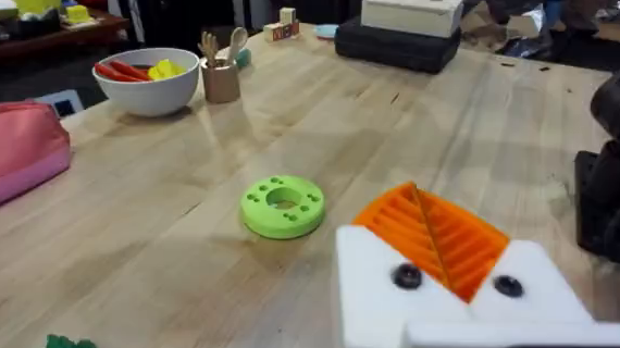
I want to know how far the spot at pixel (x=173, y=347) is from the spot at pixel (x=273, y=62).
A. 104 cm B. 64 cm
B
Quick one: depth of the spot at pixel (x=428, y=98)?
A. 32 cm B. 69 cm
B
Using depth, how far is the spot at pixel (x=428, y=98) from the spot at pixel (x=97, y=14)?
A. 140 cm B. 231 cm C. 380 cm
A
Tell me the distance between the camera and the spot at pixel (x=333, y=16).
A. 81 cm B. 174 cm
B
Who's closer to the camera, the spot at pixel (x=173, y=347) or the spot at pixel (x=97, y=14)?
A. the spot at pixel (x=173, y=347) B. the spot at pixel (x=97, y=14)
A
Which is closest to the camera between the spot at pixel (x=123, y=20) and the spot at pixel (x=50, y=216)?
A. the spot at pixel (x=123, y=20) B. the spot at pixel (x=50, y=216)
B
The spot at pixel (x=123, y=20) from the spot at pixel (x=333, y=16), distance?
A. 84 cm B. 45 cm
A
